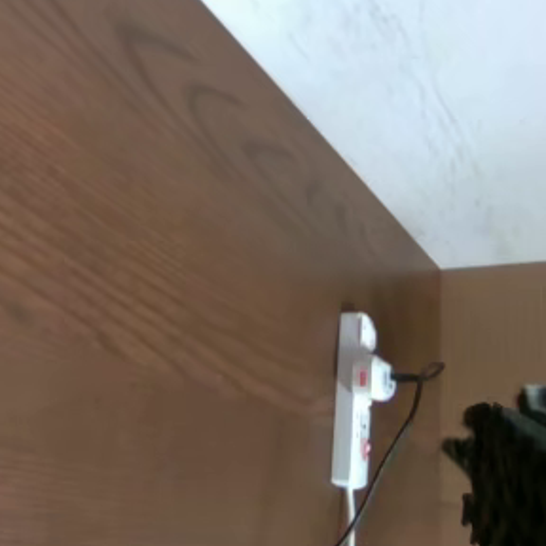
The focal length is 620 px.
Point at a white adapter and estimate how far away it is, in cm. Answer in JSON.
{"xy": [364, 372], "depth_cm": 72.4}
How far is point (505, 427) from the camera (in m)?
0.09
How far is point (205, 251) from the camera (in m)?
0.56
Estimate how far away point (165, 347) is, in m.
0.51
